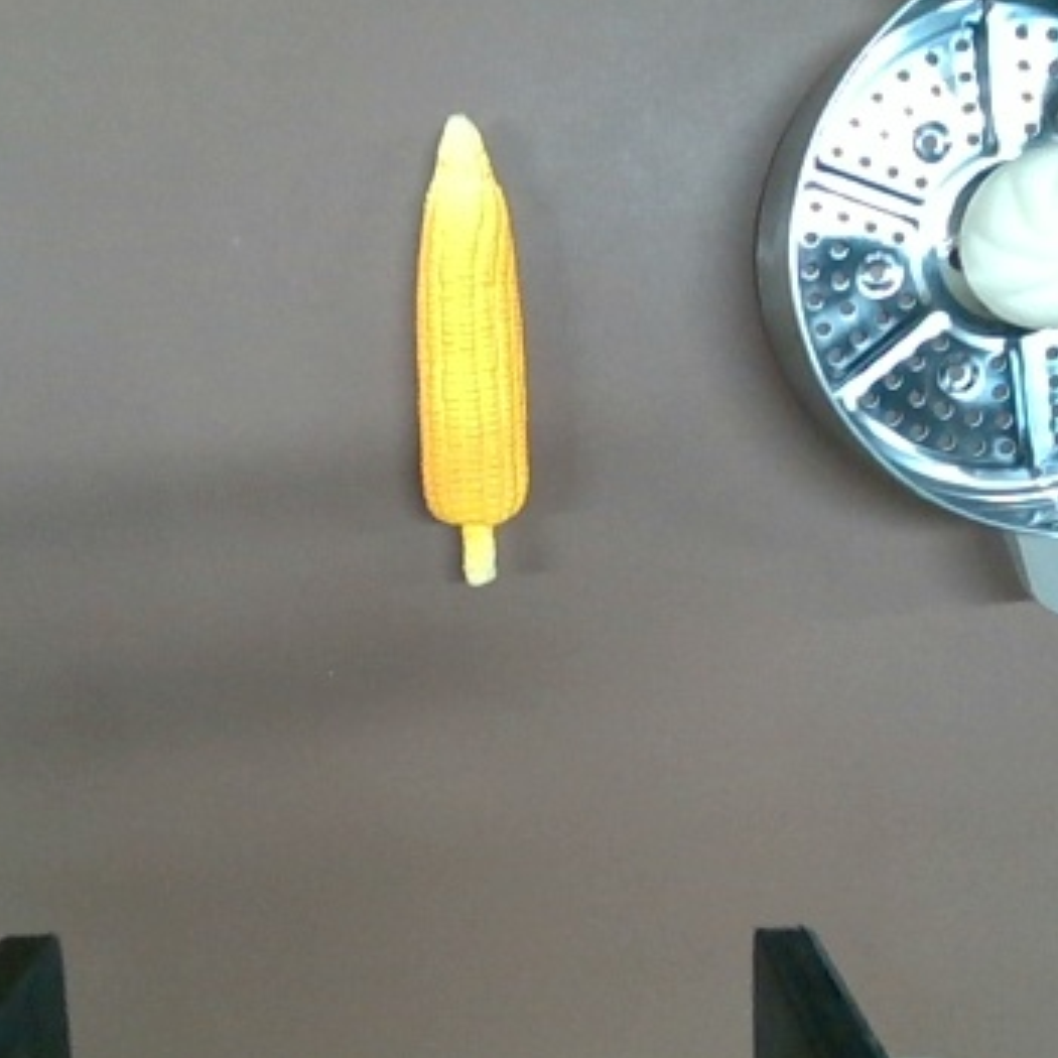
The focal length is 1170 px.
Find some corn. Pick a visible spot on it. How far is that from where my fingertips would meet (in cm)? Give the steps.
Where the fingertips would meet: at (414, 950), depth ≈ 16.4 cm
Corn: at (467, 300), depth ≈ 50.5 cm
Forward = object depth - fingertip depth = 50.5 - 16.4 = 34.1 cm
Right of the fingertips ≈ 0.0 cm
Down from the fingertips ≈ -15.6 cm
Straight-line distance = √(forward² + right² + down²) = √(34.1² + 0.0² + (-15.6)²) = 37.5 cm
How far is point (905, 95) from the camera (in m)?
0.498
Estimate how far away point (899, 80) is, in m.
0.496
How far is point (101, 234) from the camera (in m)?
0.548
